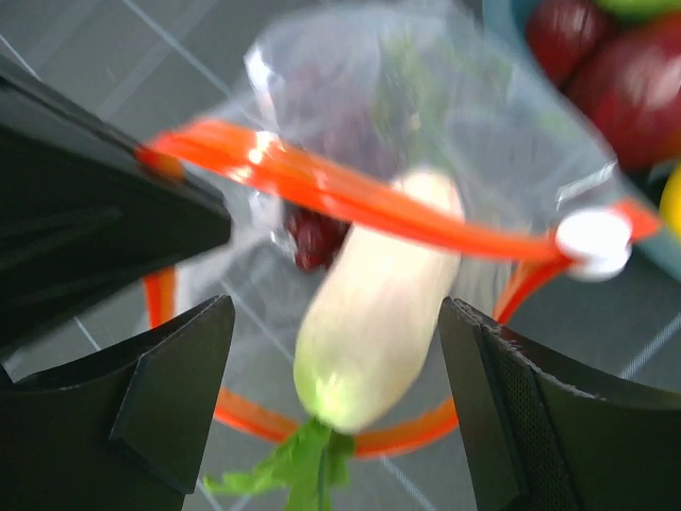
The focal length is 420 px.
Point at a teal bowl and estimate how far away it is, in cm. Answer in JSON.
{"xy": [658, 250], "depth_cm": 19.9}
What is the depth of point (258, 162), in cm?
9.6
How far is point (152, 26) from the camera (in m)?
0.355
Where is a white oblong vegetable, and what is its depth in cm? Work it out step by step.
Location: (369, 322)
Endpoints: (308, 309), (427, 353)
Size in the image = sqrt((427 - 308)^2 + (353 - 309)^2) = 127 px
Physical size ≈ 5.3 cm
Depth = focal length * physical size / size in the image = 420 * 5.3 / 127 = 17.5 cm
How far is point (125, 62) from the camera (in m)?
0.355
